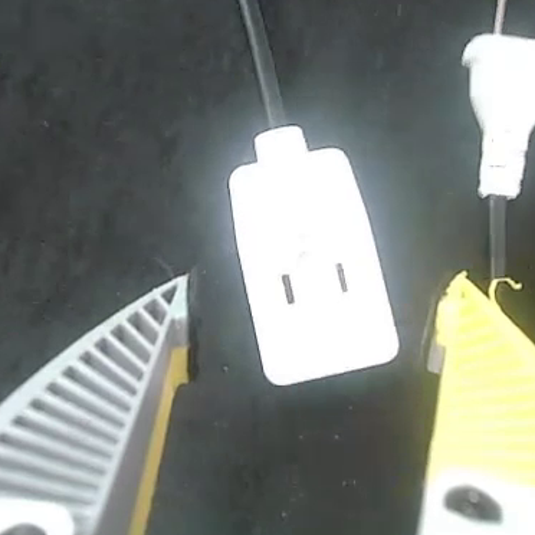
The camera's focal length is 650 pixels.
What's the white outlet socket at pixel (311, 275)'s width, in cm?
3.0

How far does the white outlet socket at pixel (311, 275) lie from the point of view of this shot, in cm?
13.8

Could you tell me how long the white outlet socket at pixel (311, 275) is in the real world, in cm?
5.5

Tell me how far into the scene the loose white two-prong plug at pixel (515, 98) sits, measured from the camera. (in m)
0.162

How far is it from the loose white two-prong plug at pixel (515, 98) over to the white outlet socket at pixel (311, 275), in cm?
7.1

